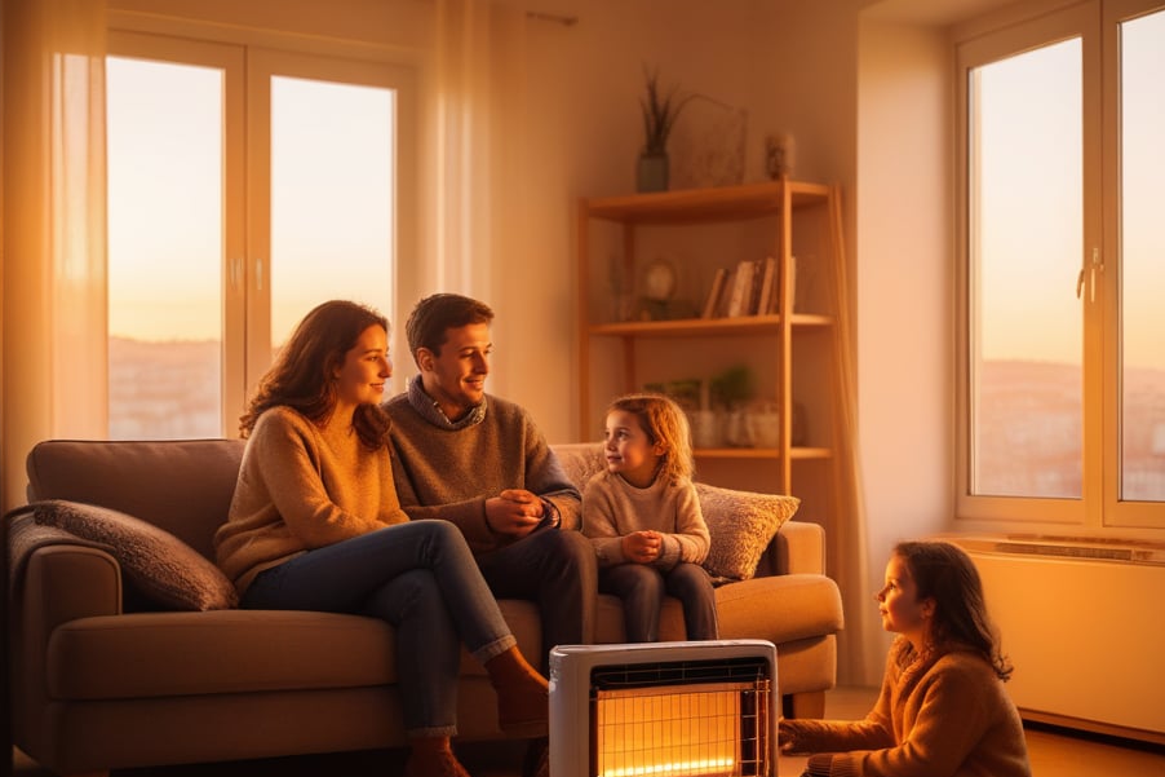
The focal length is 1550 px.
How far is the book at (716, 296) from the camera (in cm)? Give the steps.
Endpoints: (722, 267), (710, 319)
True size ≈ 17.6 cm
Size in the image = √((722 - 710)² + (319 - 267)²) = 53 px
Distance from the camera = focal length × true size / size in the image = 1550 × 17.6 / 53 = 514.7 cm
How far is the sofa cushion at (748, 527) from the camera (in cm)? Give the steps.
Endpoints: (699, 502), (800, 502)
True size ≈ 25.3 cm
Size in the image = 800 - 699 = 101 px
Distance from the camera = focal length × true size / size in the image = 1550 × 25.3 / 101 = 388.3 cm
